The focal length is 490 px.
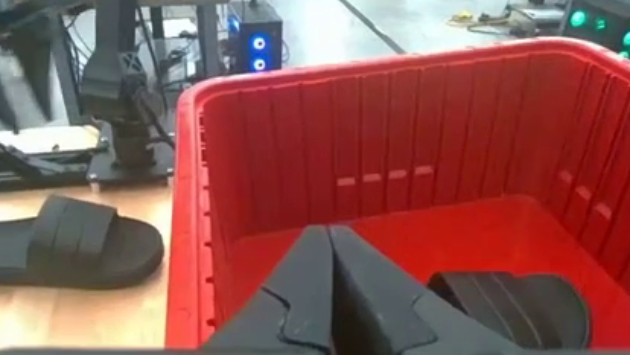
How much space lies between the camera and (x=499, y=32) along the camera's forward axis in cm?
429.9

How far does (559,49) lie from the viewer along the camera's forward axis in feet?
1.84

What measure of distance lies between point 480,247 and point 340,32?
12.502 ft

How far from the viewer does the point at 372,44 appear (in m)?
3.93

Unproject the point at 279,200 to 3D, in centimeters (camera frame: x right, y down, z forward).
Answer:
(-4.4, 2.7, 58.3)

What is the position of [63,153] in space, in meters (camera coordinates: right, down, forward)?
(-0.388, -0.037, 0.729)

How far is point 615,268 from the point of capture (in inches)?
21.14

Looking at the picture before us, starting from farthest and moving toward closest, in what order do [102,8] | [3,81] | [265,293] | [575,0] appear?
[575,0]
[102,8]
[3,81]
[265,293]

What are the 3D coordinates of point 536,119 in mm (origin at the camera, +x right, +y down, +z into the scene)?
(262, -69, 605)

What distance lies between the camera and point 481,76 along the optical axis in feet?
1.86

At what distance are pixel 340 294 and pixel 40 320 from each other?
507 millimetres

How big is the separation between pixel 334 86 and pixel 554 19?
4347mm

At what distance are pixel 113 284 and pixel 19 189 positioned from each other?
10.77 inches

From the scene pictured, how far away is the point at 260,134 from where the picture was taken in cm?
53.7

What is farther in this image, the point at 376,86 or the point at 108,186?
the point at 108,186

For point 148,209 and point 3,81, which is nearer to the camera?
point 3,81

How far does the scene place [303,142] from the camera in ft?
1.82

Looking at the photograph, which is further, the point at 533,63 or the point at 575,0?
the point at 575,0

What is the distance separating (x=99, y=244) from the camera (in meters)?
0.52

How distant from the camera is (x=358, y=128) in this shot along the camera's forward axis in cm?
56.3

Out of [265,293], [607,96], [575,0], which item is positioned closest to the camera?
[265,293]

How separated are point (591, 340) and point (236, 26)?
104.54 inches

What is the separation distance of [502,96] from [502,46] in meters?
0.06
